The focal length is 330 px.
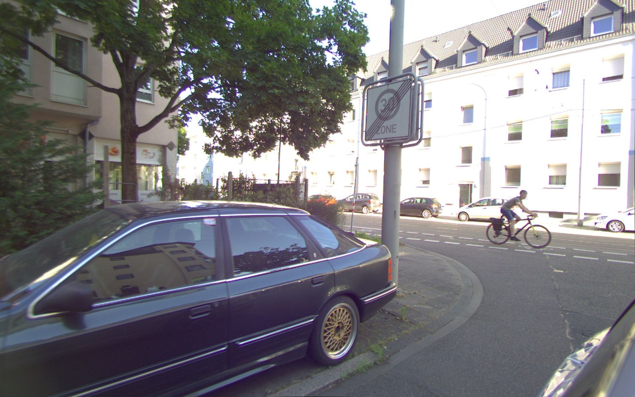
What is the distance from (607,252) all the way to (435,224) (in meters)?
7.47

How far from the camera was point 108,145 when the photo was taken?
514cm

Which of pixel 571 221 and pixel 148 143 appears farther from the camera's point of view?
pixel 571 221

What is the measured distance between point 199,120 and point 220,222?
9.58 m

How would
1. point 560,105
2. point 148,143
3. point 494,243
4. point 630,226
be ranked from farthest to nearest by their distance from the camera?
1. point 560,105
2. point 630,226
3. point 148,143
4. point 494,243

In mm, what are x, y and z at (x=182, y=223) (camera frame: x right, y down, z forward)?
(-906, 192, 2273)

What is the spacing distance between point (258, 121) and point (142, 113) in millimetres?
5839

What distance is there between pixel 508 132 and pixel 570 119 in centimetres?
347

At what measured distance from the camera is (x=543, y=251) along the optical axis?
896 cm

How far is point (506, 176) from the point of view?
23.3 metres

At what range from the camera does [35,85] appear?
4.42 meters

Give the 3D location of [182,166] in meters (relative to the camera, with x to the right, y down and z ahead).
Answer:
(-30.38, -6.20, 76.21)

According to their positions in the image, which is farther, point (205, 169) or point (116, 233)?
point (205, 169)

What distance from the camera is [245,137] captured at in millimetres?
11648

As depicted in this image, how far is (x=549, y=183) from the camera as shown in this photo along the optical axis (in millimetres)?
21537

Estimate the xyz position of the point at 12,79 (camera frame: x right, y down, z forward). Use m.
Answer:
(-3.91, -1.45, 4.28)

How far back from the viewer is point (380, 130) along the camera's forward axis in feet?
16.6

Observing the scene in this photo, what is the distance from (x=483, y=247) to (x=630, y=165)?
16.6 m

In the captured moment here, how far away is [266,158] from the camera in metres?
43.0

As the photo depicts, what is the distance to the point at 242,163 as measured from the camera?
151 feet

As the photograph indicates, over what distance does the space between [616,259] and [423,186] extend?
1948cm

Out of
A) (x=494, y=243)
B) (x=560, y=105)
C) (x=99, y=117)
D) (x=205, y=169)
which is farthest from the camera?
(x=205, y=169)

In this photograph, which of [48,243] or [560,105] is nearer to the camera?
[48,243]
